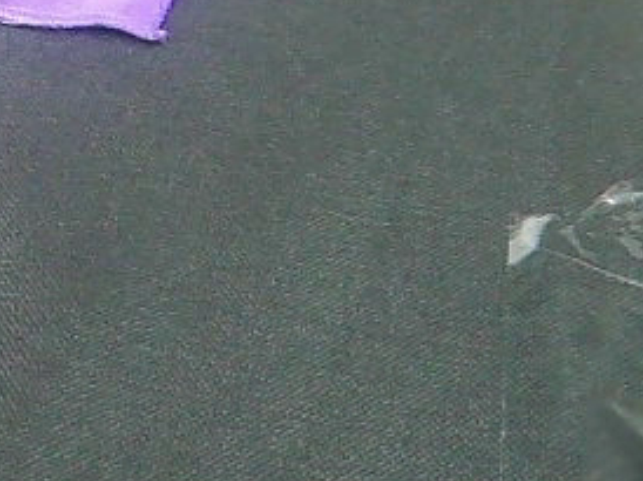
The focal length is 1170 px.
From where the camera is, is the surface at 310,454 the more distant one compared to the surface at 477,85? no
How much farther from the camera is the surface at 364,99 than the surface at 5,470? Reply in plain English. Subtracting the depth of the surface at 5,470 from that of the surface at 364,99 gives 75mm.
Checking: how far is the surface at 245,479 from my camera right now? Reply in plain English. The surface at 245,479 appears at a camera distance of 346mm.
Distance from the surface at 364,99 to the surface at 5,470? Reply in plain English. The straight-line distance between the surface at 5,470 and the surface at 364,99 is 177mm.
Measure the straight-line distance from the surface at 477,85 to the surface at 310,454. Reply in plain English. The distance separating the surface at 477,85 and the surface at 310,454 is roughly 151mm.
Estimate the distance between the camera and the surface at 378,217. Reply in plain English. The camera sees the surface at 378,217 at a depth of 393mm.
